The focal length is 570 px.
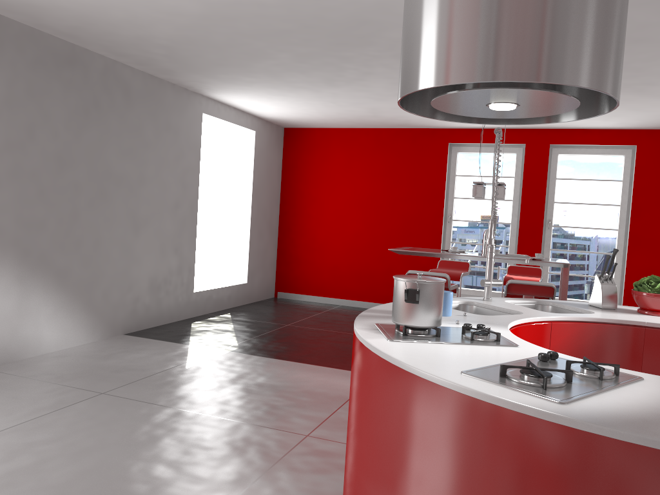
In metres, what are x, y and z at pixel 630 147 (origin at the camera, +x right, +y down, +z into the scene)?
(3.78, -1.25, 7.18)

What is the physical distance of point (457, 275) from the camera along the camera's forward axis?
6530 millimetres

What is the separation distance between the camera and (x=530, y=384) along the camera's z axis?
1446mm

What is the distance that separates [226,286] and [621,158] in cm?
529

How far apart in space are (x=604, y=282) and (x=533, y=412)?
2088 millimetres

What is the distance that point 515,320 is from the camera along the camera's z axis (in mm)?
2517

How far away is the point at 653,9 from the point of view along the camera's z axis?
10.9 feet

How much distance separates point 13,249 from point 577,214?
21.0 ft

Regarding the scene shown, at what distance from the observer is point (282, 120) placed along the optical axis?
801 cm

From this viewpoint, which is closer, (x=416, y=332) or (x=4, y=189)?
(x=416, y=332)

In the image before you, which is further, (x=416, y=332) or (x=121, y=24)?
(x=121, y=24)

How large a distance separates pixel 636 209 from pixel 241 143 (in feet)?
17.0

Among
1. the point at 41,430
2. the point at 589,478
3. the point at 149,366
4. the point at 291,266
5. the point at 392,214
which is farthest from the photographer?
the point at 291,266

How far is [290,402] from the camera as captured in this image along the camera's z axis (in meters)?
3.92

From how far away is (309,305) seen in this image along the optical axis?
8.20 meters

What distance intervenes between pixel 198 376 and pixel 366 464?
110 inches

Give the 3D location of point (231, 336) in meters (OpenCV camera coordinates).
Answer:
(-1.01, 0.91, 5.89)

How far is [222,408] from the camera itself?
3.71 meters

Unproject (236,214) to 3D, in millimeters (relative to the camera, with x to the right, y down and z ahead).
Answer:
(-1312, -455, 7997)

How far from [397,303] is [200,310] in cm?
526

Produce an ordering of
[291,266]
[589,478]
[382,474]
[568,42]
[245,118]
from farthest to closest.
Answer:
[291,266]
[245,118]
[382,474]
[568,42]
[589,478]

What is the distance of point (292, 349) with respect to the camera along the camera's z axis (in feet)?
17.9

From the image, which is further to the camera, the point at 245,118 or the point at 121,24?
the point at 245,118
